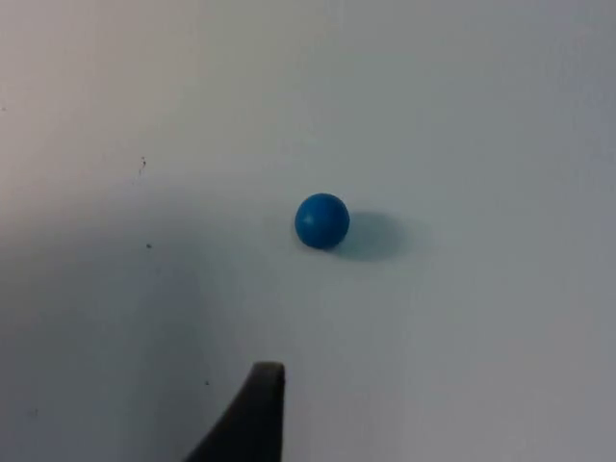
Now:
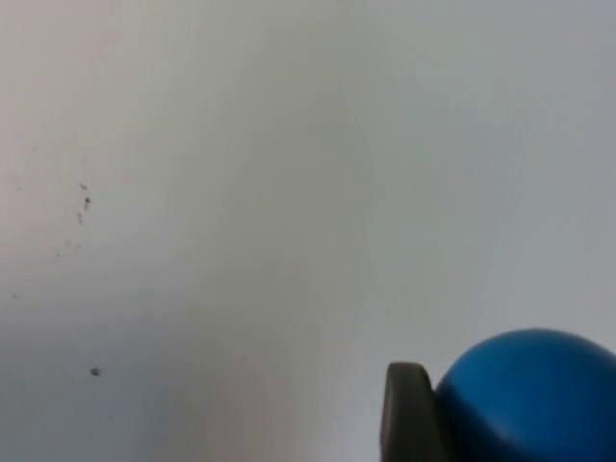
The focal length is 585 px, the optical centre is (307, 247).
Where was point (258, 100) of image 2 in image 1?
[236, 107]
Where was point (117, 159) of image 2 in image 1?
[160, 141]
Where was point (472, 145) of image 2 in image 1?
[354, 120]
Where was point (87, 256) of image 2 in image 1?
[143, 191]
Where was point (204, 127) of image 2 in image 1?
[207, 122]
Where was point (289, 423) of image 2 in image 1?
[267, 272]
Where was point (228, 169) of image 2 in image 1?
[222, 141]
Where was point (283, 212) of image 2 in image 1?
[254, 160]
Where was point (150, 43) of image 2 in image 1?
[177, 85]
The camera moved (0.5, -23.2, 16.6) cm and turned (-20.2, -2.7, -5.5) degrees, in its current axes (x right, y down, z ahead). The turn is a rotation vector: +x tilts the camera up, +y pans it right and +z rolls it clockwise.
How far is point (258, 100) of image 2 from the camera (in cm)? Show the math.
In image 1: (236, 107)
Lens distortion: small
Without the rotation = (236, 107) rotated by (20.2, 2.7, 5.5) degrees = (282, -147)
Shift in y = -147 - 100 = -247 px
Pixels from centre = -147 - 247 = -394 px
Depth = (focal length * move down - pixels from centre * move ahead) / shift = (585 * (-23.2) - (-394) * 16.6) / (-247) = (-13572 - (-6540.4)) / (-247) = -7031.6 / (-247) = 28.5 cm
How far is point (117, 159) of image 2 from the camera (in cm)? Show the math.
In image 1: (160, 141)
Lens distortion: small
Without the rotation = (160, 141) rotated by (20.2, 2.7, 5.5) degrees = (193, -109)
Shift in y = -109 - 159 = -268 px
Pixels from centre = -109 - 247 = -356 px
Depth = (focal length * move down - pixels from centre * move ahead) / shift = (585 * (-23.2) - (-356) * 16.6) / (-268) = (-13572 - (-5909.6)) / (-268) = -7662.4 / (-268) = 28.6 cm
